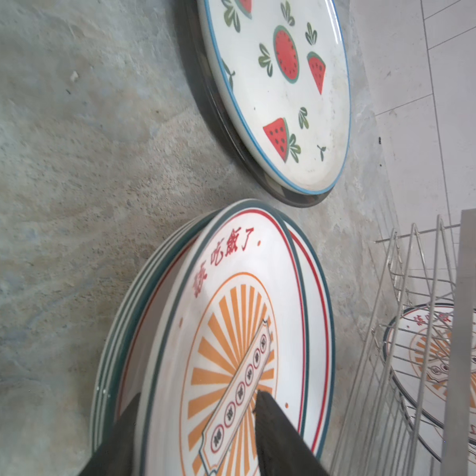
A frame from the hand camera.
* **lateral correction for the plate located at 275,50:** right
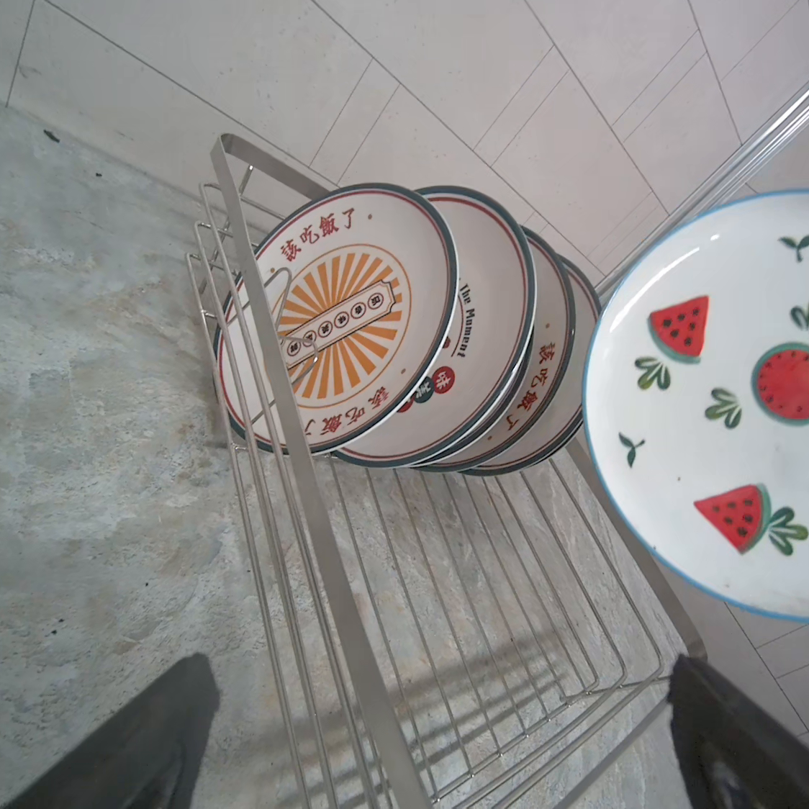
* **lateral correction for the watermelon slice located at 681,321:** right
